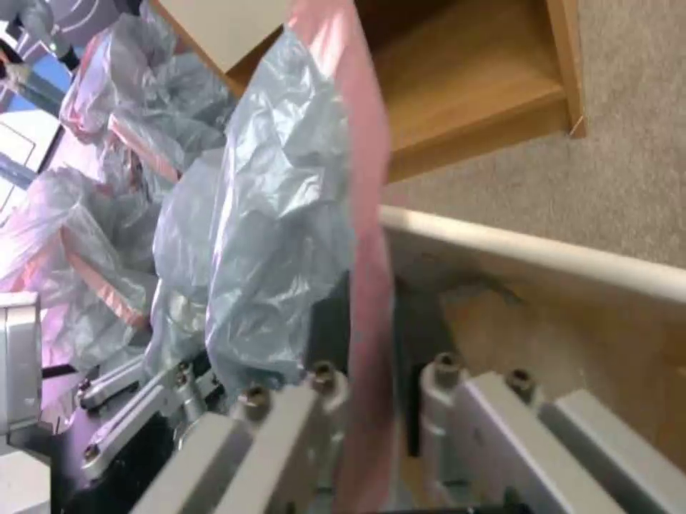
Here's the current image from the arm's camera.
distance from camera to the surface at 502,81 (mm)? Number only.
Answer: 459
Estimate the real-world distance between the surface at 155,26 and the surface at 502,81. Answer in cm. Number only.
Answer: 99.6
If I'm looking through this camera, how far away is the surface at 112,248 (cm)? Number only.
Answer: 65.6
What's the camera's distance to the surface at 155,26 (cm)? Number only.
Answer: 100.7
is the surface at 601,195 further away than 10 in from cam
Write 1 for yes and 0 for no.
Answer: 1
